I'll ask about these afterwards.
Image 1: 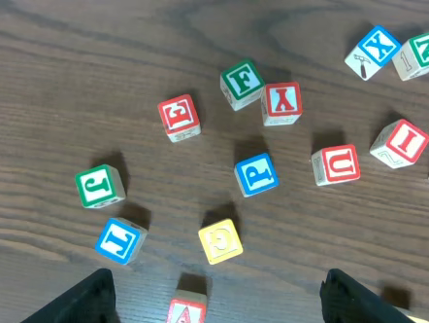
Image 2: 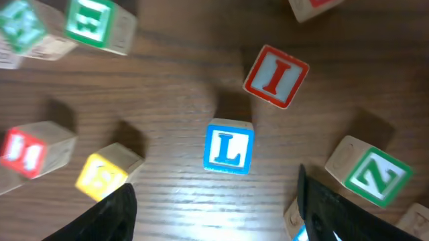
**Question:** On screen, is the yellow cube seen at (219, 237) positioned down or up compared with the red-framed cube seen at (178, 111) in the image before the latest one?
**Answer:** down

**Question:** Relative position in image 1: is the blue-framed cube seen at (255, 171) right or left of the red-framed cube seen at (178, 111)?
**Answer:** right

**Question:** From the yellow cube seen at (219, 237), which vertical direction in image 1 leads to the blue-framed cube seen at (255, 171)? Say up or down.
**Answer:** up

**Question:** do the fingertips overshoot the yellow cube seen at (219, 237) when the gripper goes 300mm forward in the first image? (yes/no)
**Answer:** yes

